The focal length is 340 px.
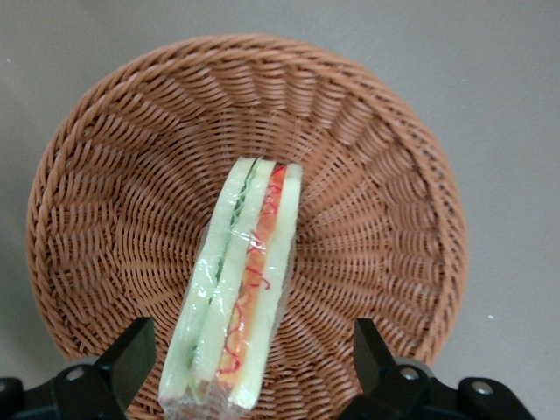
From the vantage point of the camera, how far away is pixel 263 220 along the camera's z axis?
0.668 ft

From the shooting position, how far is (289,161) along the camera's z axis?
0.248 m

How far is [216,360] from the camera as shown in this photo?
0.164 metres

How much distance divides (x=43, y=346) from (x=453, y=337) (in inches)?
14.24

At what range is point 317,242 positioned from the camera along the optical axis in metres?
0.259

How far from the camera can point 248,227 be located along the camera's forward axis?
0.200 meters

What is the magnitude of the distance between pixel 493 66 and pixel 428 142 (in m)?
0.100

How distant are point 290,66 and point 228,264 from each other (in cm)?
12.2

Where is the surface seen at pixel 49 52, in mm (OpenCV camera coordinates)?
(-173, -120, 250)

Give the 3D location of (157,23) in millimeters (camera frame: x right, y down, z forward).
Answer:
(-91, -139, 244)

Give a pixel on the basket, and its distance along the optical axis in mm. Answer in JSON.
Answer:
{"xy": [106, 201], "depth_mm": 259}

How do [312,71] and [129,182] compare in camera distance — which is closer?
[312,71]

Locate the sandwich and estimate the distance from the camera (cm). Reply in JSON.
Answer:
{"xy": [238, 290], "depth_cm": 18.2}

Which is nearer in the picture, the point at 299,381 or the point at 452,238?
the point at 452,238

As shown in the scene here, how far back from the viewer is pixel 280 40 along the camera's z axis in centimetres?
19.5

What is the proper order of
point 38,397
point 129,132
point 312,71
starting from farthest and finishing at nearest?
point 129,132 → point 312,71 → point 38,397

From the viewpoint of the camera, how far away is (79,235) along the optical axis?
0.823 ft

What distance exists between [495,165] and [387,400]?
234mm

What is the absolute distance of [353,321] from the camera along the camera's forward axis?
0.913 ft
